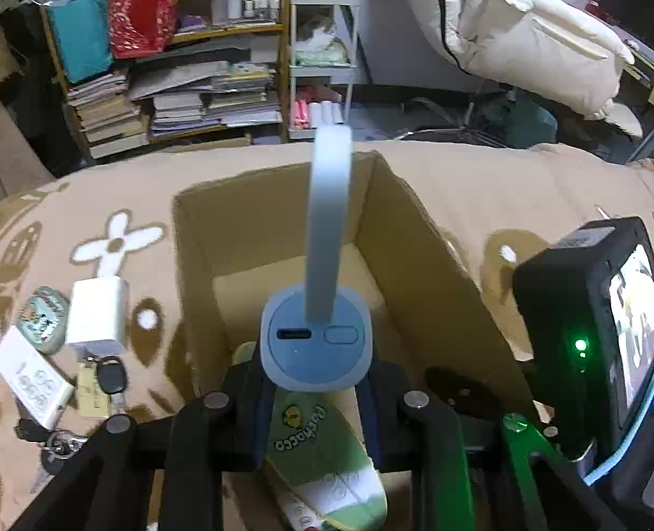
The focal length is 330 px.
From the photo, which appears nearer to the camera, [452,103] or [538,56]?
[538,56]

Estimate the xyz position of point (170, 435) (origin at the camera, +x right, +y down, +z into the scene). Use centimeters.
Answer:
(-3.6, 4.0, 6.3)

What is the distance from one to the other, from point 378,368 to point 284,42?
97.0cm

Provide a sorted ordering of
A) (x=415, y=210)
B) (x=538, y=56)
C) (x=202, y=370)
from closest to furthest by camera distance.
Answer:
1. (x=202, y=370)
2. (x=415, y=210)
3. (x=538, y=56)

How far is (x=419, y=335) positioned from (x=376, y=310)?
5.0cm

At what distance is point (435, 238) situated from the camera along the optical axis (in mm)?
195

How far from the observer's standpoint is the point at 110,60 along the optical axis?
611 mm

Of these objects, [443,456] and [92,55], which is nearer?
[443,456]

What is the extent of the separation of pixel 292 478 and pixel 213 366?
7.8 cm

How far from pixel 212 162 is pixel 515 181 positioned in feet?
1.39

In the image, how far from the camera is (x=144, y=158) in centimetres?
38.6

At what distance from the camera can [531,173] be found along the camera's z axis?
43.9 cm

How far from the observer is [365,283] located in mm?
291

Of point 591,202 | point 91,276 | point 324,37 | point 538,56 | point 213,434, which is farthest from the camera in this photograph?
point 324,37

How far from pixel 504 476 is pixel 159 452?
0.08 metres

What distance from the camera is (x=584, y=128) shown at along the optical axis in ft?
3.65

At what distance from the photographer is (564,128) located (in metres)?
1.07

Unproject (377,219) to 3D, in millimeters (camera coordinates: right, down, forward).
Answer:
(40, -37, 258)

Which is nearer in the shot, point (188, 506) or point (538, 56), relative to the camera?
point (188, 506)

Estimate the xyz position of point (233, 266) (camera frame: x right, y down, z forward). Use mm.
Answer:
(-79, 1, 272)

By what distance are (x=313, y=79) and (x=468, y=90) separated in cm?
80.3

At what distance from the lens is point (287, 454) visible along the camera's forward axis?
162 millimetres

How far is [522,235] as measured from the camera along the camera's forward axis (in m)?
0.35
